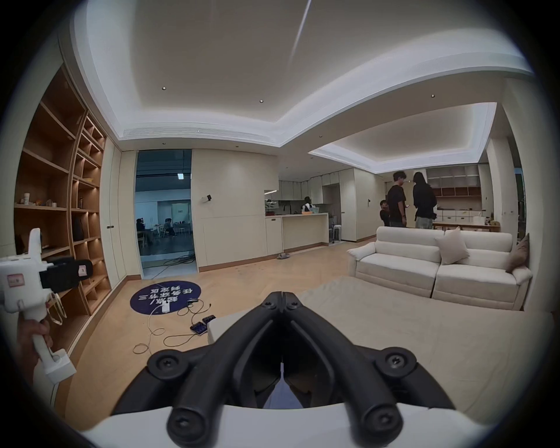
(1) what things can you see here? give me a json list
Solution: ["sofa", "cushions", "floor mat", "cables", "shelves", "people", "kitchen counter", "doorway", "black gripper", "white handheld device"]
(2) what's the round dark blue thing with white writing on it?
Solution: it's a floor mat or floor sticker.
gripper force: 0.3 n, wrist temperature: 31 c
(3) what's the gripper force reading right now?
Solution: 0.3 n
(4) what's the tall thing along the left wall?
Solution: it's a wooden shelving unit with lights in it.
(5) Which is nearer to the camera, would you say: the round blue floor mat at pixel (165, 298) or the spot at pixel (334, 177)?
Solution: The round blue floor mat at pixel (165, 298).
